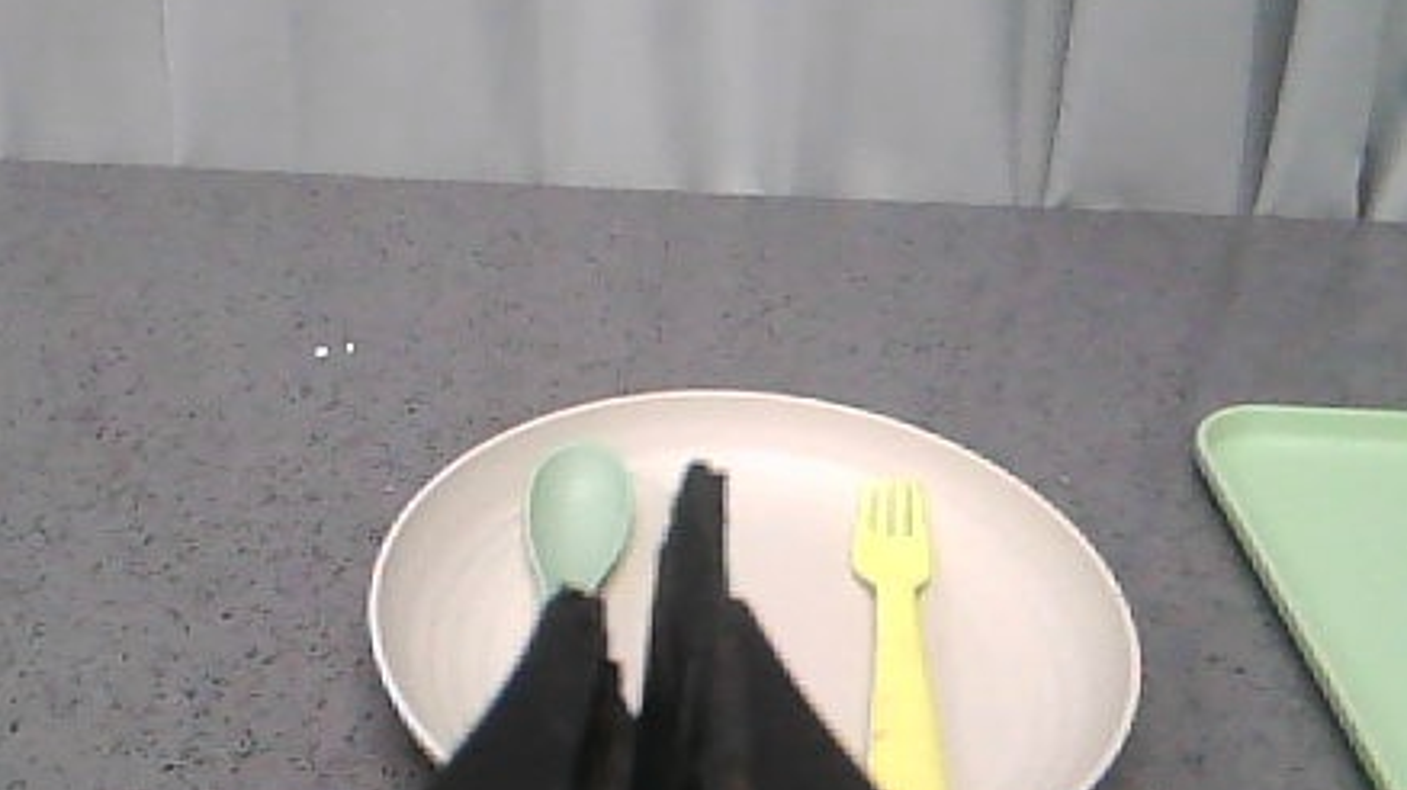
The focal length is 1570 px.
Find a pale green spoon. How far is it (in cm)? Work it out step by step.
Pixel: (579, 499)
Opposite edges: (525, 520), (631, 520)
Span in pixels = 631 - 525 = 106 px
True span ≈ 3.4 cm
Distance = focal length × true span / span in pixels = 1570 × 3.4 / 106 = 50.4 cm
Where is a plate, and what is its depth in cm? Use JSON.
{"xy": [1029, 621], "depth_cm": 48.8}
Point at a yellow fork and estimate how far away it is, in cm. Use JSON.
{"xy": [894, 541], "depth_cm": 51.7}
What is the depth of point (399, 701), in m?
0.413
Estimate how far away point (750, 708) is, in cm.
10.0
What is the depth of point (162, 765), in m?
0.435
